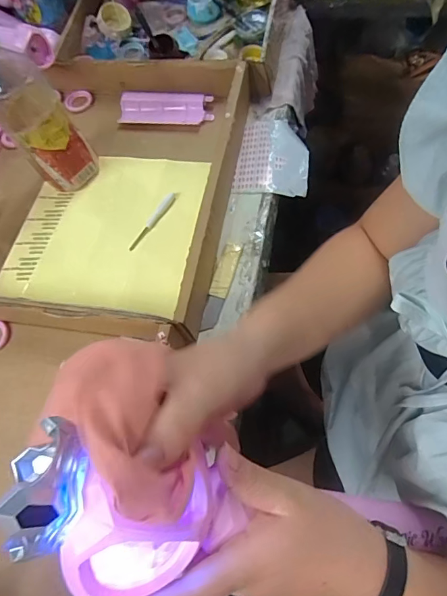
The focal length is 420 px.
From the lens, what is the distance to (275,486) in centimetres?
24.1

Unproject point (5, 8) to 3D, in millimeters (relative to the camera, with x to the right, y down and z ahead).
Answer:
(-297, -404, 616)

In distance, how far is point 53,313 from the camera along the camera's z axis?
1.381 ft

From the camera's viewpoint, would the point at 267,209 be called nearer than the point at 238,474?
No

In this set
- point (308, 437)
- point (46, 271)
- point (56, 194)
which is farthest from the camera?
point (308, 437)

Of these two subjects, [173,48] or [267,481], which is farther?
[173,48]

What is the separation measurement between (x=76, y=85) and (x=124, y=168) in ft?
0.517

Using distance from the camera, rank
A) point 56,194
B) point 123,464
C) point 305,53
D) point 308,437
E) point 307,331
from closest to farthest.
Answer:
point 123,464 < point 307,331 < point 56,194 < point 305,53 < point 308,437

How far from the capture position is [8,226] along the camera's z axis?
0.542 metres

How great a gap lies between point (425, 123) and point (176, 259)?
0.291m

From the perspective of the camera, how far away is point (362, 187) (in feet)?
3.281

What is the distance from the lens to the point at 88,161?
523 millimetres

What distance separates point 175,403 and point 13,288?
32.0 centimetres

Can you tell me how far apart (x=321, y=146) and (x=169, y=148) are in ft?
1.778

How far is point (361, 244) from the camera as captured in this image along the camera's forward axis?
14.63 inches

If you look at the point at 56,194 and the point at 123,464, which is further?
the point at 56,194

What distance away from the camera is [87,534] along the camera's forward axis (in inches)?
8.32

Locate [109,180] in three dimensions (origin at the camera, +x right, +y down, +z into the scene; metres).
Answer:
(-0.138, -0.148, 0.541)

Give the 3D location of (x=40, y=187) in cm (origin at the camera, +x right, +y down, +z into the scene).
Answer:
(-22.5, -14.0, 55.4)

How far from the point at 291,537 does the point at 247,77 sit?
0.492m

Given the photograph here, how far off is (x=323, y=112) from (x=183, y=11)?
15.00 inches

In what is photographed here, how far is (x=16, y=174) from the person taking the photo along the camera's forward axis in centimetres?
56.3

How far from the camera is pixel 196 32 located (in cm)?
62.6
